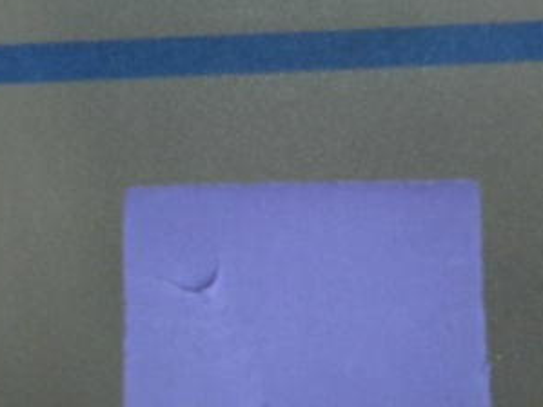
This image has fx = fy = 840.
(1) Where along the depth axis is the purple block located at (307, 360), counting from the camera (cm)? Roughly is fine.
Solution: Somewhere near 14 cm.
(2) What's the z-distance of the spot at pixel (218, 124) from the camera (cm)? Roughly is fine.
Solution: 21 cm, roughly.
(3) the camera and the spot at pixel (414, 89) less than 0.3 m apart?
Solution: yes
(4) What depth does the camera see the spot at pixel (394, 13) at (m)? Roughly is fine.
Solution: It's about 0.21 m away.
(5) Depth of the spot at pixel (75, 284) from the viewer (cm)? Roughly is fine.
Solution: Somewhere near 20 cm.
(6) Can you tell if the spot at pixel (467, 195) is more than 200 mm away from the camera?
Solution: no
